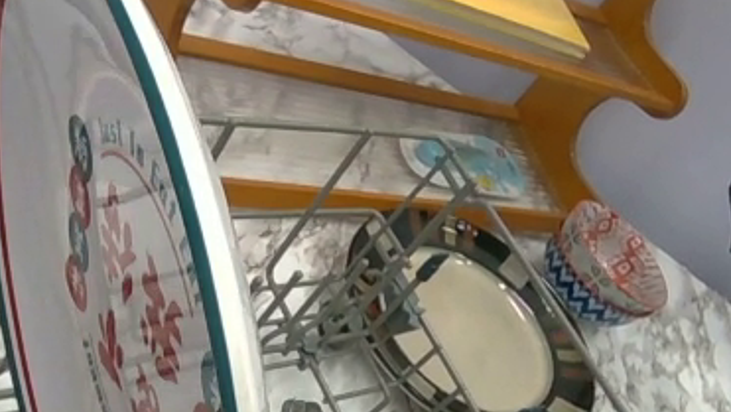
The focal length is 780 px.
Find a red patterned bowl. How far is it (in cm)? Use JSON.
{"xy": [588, 253], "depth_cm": 65.3}
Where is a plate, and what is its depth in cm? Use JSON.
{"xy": [129, 328], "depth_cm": 18.6}
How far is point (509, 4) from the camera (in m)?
0.641
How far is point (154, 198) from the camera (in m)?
0.160
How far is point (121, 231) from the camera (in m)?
0.178
